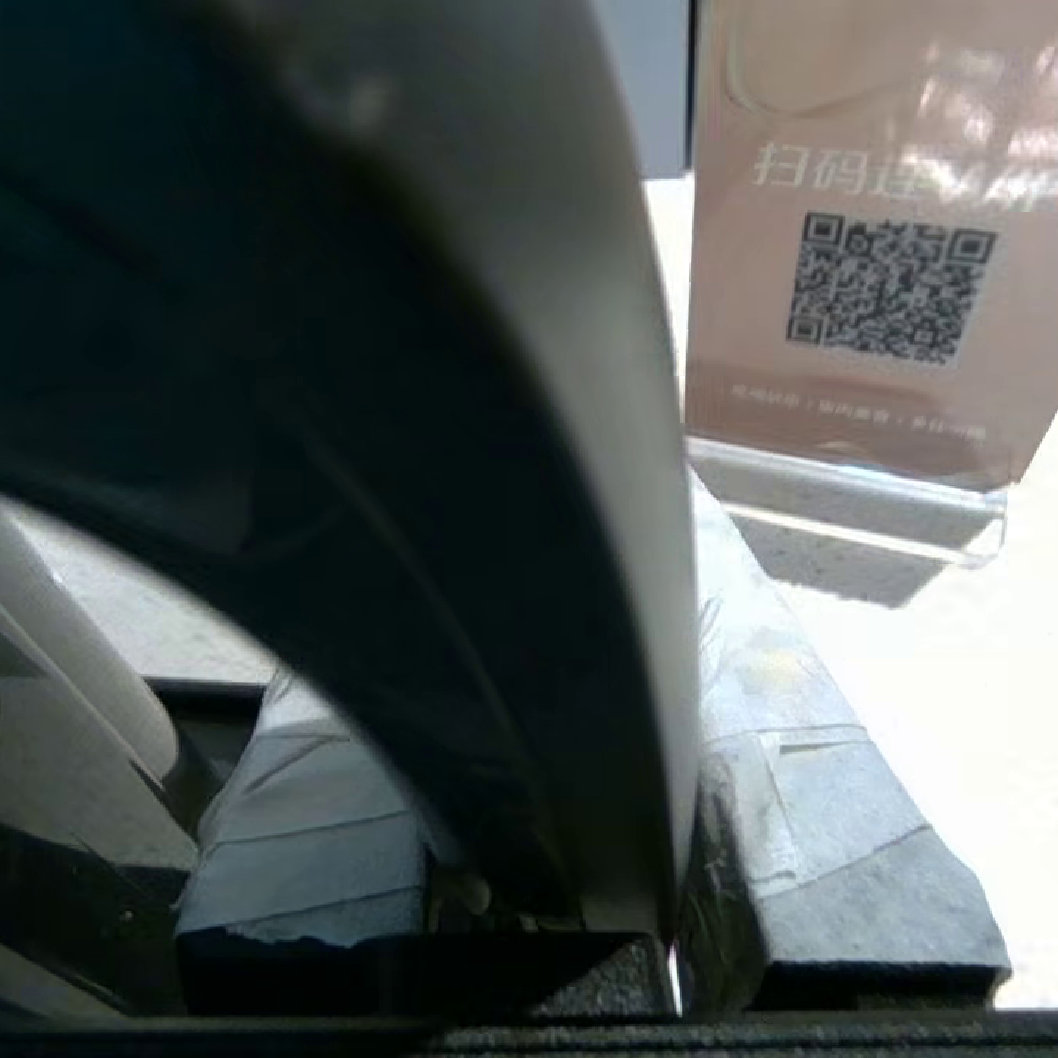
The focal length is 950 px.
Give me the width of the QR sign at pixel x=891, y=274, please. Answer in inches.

1.7

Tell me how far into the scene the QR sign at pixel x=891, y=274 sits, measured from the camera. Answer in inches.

9.3

